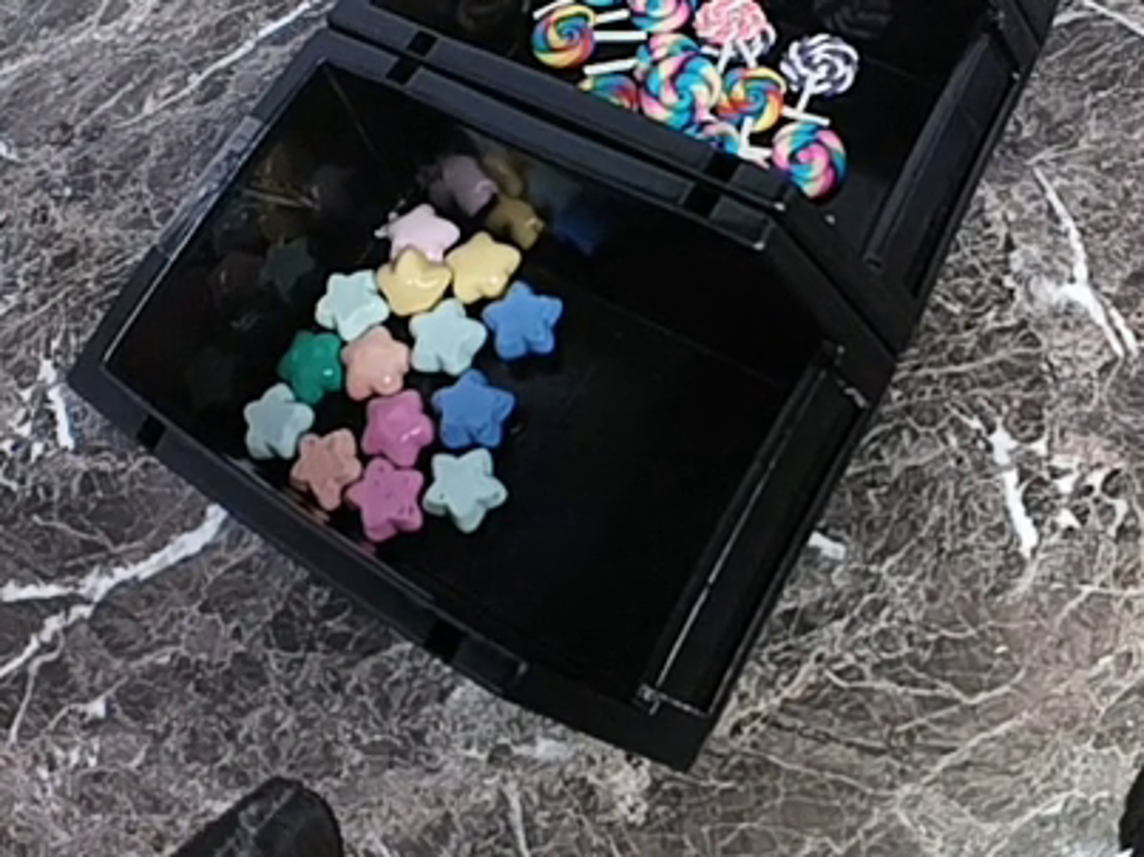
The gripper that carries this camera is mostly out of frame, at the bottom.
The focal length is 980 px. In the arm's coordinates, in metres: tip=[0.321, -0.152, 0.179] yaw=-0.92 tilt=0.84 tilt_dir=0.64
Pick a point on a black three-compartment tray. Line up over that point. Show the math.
Black three-compartment tray: pixel (767, 489)
Going straight down, the gripper lands at: (729, 773)
Gap right in the picture: about 0.010 m
Gap up in the picture: about 0.069 m
Picture right, in the arm's axes = (cos(yaw), sin(yaw)) = (cos(-0.92), sin(-0.92)) = (0.606, -0.796)
Picture up, in the arm's axes = (-sin(yaw), cos(yaw)) = (0.796, 0.606)
Move = gap right * picture right + gap up * picture up = 0.010 * (0.606, -0.796) + 0.069 * (0.796, 0.606) = (0.061, 0.034) m
Goal = tip + move = (0.321, -0.152) + (0.061, 0.034) = (0.382, -0.118) m
Length of the move = sqrt(0.061^2 + 0.034^2) = 0.070 m
Already lined up (within 0.02 m)? 0.070 >= 0.02, so no
